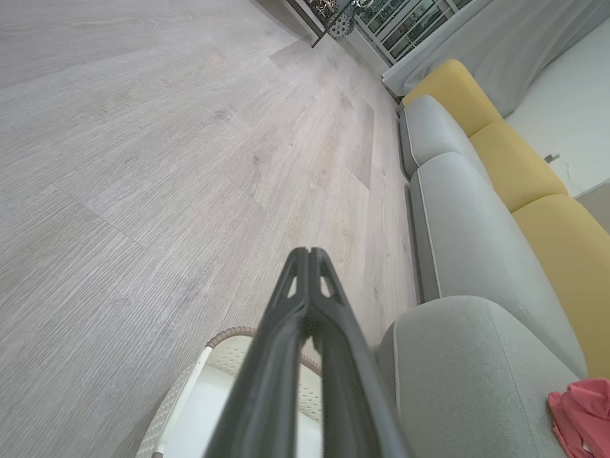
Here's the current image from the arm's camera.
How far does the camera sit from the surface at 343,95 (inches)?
76.9 in
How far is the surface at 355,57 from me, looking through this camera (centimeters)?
291.4 cm
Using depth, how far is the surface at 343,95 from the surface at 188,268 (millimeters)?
1706 mm
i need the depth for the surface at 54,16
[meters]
0.695 m
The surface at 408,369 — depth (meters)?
0.640 m
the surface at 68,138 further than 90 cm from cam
No
